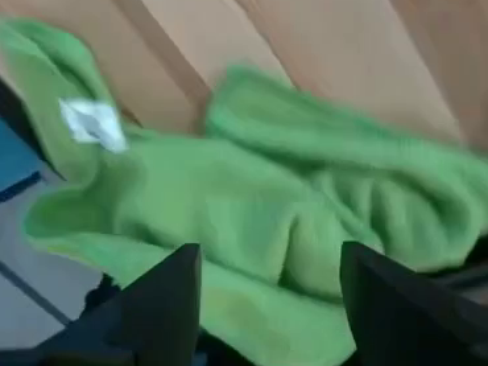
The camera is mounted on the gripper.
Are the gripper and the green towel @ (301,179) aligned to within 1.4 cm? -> No
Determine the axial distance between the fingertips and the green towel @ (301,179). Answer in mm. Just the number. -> 107
